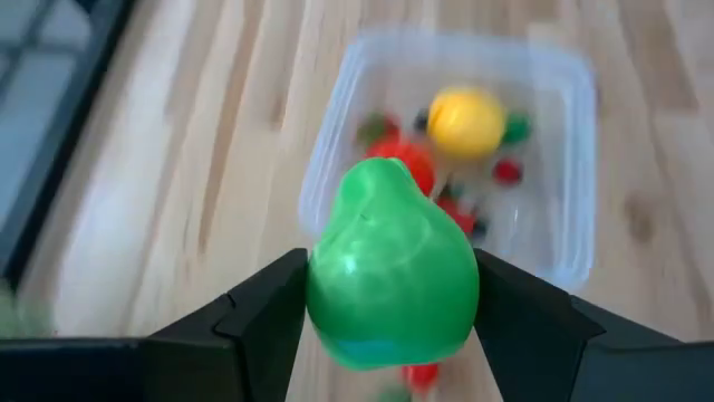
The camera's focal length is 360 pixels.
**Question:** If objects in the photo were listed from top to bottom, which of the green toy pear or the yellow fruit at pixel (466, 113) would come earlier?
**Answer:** the yellow fruit

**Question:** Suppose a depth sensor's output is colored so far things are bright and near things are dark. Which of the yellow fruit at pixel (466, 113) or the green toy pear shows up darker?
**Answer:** the green toy pear

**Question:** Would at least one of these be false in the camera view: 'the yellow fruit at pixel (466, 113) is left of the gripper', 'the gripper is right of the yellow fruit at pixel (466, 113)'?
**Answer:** yes

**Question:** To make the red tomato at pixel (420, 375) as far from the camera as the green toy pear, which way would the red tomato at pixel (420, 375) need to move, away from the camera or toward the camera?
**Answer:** toward the camera

